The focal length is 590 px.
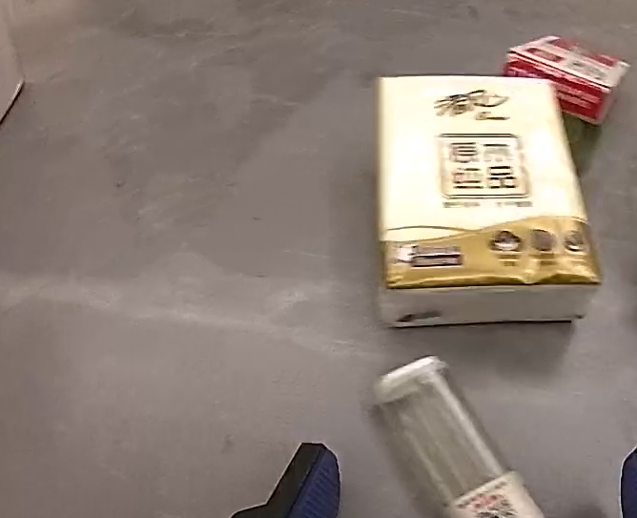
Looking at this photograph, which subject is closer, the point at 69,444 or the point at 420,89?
the point at 69,444

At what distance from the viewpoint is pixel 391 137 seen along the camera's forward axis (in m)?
0.157

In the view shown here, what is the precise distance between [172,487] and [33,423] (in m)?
0.045

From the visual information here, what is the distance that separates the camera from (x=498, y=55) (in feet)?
0.802

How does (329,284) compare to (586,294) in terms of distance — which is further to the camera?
(329,284)

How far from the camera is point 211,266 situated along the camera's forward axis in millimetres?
170

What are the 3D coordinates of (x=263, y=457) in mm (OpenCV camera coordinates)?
(-14, 45, 131)

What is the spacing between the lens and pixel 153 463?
0.431 ft

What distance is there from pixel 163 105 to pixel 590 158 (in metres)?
0.167

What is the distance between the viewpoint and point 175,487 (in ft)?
0.417

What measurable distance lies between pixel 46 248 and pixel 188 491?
0.098m

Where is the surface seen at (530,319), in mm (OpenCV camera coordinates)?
(54, 15, 142)

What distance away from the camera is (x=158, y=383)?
145 millimetres

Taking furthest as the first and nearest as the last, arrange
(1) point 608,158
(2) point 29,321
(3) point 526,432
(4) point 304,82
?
(4) point 304,82
(1) point 608,158
(2) point 29,321
(3) point 526,432

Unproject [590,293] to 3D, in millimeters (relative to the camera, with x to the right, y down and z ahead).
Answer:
(66, 8, 132)

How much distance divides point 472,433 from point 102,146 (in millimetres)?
168

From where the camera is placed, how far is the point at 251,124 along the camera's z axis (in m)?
0.213

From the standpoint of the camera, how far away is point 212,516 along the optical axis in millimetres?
122

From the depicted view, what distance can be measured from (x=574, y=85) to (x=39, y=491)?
0.197 metres

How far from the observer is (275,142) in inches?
8.09

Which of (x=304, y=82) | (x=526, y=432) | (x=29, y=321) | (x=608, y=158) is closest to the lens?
(x=526, y=432)

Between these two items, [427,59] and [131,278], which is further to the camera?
[427,59]
